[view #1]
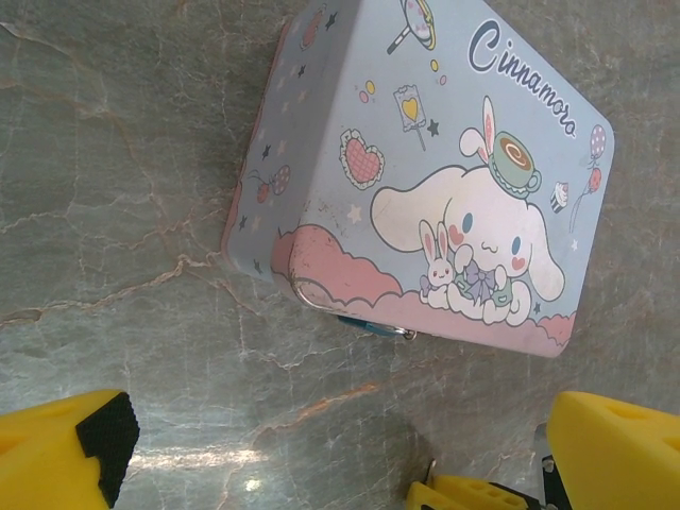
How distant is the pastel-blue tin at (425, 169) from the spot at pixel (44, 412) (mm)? Approximately 129 millimetres
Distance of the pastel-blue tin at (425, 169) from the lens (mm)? Approximately 151 millimetres
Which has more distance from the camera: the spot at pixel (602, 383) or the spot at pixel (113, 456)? The spot at pixel (602, 383)
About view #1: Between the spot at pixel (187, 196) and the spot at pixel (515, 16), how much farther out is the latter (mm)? Approximately 106 millimetres
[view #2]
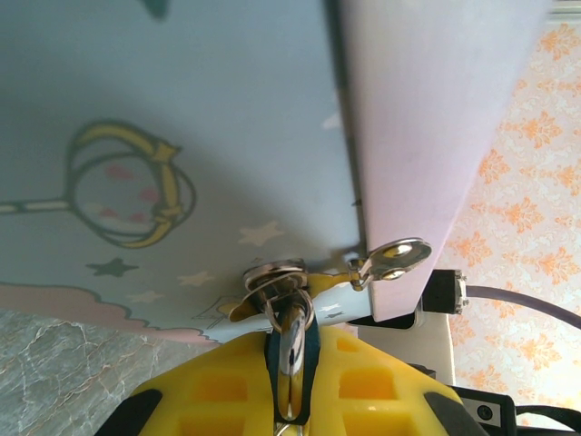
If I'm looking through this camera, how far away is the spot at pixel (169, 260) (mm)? Approximately 61 millimetres
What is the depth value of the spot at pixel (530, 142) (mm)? Approximately 583 millimetres
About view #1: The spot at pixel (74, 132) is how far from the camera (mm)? Approximately 154 millimetres
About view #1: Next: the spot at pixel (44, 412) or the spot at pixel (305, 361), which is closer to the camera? The spot at pixel (44, 412)
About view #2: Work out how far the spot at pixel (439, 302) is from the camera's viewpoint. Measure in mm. Approximately 180 millimetres
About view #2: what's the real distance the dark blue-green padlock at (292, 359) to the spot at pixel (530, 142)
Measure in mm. Approximately 676 millimetres
